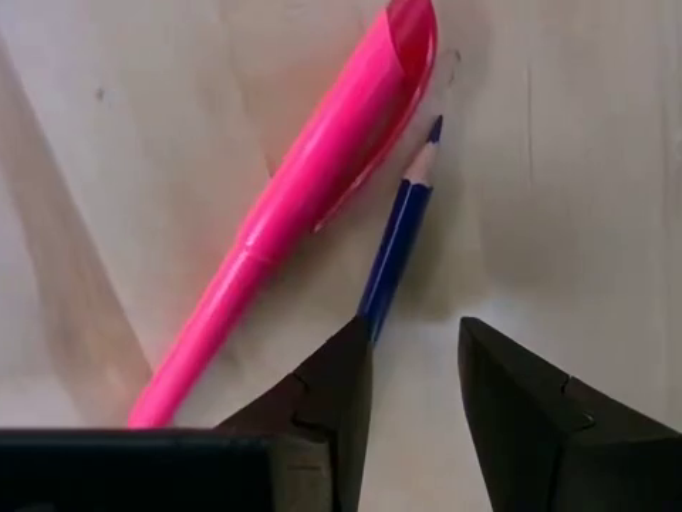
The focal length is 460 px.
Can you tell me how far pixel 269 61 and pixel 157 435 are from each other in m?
0.08

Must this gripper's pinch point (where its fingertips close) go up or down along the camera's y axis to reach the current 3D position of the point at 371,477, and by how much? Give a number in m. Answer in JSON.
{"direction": "down", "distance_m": 0.042}

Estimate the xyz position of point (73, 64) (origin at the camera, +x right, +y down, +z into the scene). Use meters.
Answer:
(-0.054, -0.039, 0.098)

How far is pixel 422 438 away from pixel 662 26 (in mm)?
115

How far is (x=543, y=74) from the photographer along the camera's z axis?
9.7cm

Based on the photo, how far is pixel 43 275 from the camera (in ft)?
0.37

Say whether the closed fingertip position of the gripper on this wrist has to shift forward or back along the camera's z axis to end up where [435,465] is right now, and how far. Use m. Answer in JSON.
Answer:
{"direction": "forward", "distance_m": 0.020}

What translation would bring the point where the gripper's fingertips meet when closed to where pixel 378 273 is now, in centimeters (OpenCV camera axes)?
(-1.1, -1.6, 0.0)

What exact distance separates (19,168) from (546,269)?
0.12 meters

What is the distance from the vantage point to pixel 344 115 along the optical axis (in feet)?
0.31

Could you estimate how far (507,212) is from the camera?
0.11m

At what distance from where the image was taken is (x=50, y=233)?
0.11 m

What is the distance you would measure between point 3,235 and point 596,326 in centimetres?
14.4

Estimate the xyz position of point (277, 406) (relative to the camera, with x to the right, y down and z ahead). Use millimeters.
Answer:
(-9, 21, 66)

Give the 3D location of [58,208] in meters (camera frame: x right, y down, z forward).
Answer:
(-0.062, -0.010, 0.107)

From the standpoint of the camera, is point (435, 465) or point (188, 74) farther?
point (435, 465)

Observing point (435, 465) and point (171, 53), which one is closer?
point (171, 53)

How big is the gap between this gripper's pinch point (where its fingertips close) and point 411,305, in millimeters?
10

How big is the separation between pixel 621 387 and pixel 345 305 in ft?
0.26

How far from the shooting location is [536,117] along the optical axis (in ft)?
0.33

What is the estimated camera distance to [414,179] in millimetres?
103

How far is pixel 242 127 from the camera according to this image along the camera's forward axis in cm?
10.1

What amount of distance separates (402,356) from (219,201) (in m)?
0.06

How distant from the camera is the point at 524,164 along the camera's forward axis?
0.10 m
